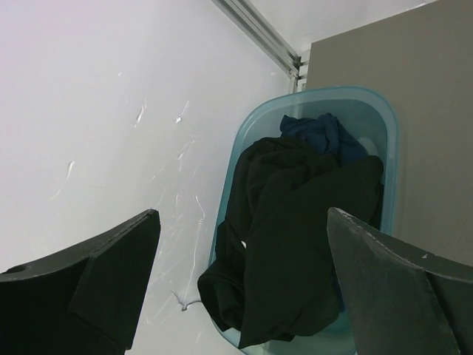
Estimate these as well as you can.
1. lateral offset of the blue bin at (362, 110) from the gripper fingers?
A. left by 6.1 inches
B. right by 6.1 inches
B
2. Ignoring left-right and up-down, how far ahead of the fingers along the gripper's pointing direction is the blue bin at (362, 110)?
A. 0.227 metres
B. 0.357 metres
A
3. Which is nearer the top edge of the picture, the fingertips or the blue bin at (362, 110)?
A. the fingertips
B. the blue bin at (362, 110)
B
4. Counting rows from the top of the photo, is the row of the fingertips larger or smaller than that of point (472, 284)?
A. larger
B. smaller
B
